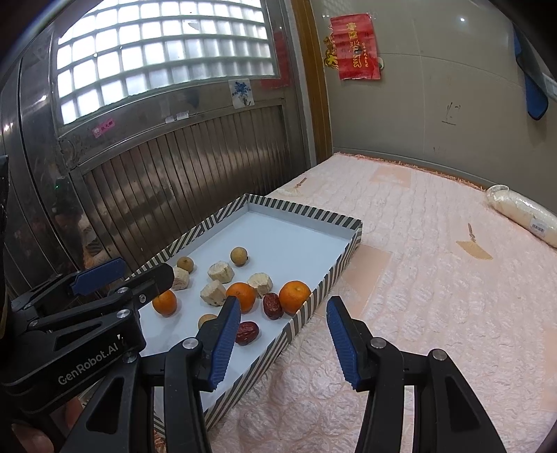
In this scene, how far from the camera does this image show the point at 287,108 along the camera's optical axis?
23.93 inches

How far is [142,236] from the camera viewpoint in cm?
39.6

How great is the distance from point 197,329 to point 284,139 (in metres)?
0.64

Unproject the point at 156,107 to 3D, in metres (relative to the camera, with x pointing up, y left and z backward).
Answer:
(0.283, 0.249, -0.313)

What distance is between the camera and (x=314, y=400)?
0.15 metres

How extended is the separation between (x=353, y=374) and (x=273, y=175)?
2.197ft

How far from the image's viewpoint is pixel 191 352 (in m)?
0.07

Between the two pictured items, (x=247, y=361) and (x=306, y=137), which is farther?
(x=306, y=137)

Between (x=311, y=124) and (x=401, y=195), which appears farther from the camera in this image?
(x=311, y=124)

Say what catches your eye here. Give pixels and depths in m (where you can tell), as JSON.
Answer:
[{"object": "wrapped white roll", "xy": [521, 213]}, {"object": "pink quilted bedspread", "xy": [435, 279], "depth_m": 0.218}]

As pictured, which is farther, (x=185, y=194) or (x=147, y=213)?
(x=185, y=194)

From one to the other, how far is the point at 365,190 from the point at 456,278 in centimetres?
27.5

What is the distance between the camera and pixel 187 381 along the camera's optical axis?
0.175 feet

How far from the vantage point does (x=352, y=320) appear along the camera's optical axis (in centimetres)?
9.1

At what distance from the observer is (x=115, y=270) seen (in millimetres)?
146

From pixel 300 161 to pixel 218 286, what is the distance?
2.158 ft

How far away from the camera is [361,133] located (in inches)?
27.23

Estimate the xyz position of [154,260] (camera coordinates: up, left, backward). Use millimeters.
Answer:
(-20, 186, -278)
